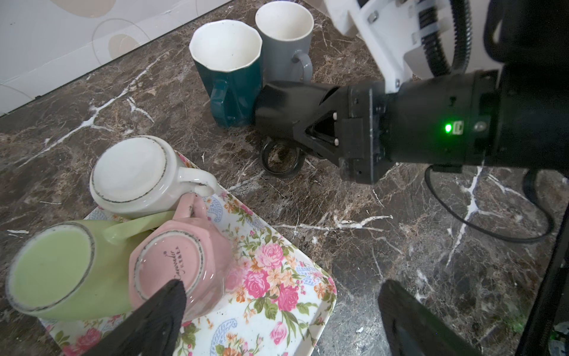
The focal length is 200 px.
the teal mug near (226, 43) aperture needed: 7.3 cm
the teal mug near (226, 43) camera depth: 24.8 cm
